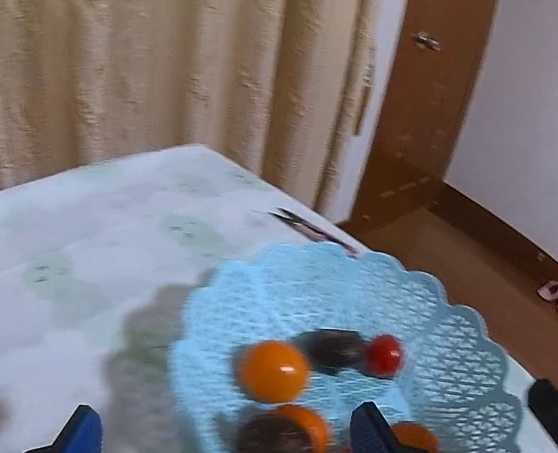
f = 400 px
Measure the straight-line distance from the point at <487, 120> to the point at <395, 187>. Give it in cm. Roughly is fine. approximately 81 centimeters
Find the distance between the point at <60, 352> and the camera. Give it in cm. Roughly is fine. approximately 23 centimeters
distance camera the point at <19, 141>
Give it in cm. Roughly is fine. approximately 58 centimeters
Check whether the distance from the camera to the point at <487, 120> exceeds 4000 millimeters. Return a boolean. false
